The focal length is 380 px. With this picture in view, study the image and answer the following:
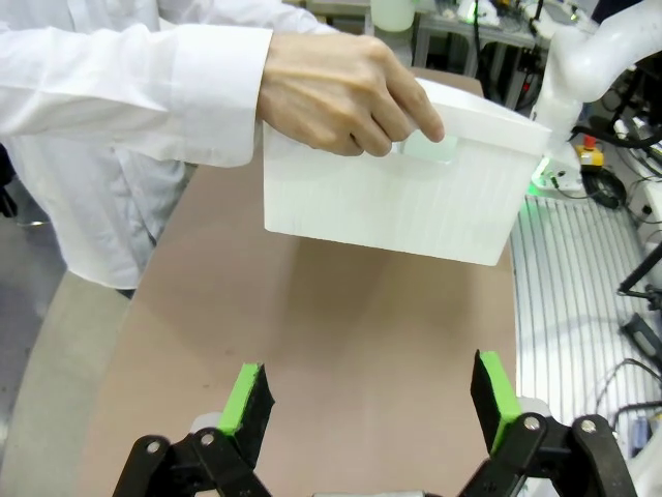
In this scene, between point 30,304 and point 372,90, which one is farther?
point 30,304

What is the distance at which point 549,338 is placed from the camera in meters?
0.649

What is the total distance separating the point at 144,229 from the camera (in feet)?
2.163

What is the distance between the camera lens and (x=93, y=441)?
41.6 cm

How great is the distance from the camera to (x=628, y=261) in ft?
2.437

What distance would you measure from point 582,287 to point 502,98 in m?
1.780

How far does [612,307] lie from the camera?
2.225ft

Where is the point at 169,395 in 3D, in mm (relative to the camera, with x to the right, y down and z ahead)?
(-226, 192, 464)

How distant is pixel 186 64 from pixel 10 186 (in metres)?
2.815

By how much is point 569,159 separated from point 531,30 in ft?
4.482

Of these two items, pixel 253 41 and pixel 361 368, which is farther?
pixel 361 368

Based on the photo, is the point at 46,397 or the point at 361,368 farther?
the point at 46,397

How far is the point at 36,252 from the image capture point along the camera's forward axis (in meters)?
1.668

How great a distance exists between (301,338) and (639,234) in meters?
0.957

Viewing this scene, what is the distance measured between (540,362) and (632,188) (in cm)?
63.0

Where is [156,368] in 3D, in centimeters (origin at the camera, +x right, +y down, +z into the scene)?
(-25.3, 16.1, 48.6)

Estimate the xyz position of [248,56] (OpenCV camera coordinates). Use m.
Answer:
(-0.054, -0.131, 0.218)

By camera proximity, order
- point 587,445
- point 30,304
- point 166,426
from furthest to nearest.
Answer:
point 30,304, point 166,426, point 587,445

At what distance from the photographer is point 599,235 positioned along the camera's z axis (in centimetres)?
78.7

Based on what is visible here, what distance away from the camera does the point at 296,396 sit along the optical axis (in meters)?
0.470

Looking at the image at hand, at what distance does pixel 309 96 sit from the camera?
0.224m

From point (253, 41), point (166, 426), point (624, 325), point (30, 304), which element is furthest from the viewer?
point (30, 304)

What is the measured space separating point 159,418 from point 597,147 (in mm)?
1227
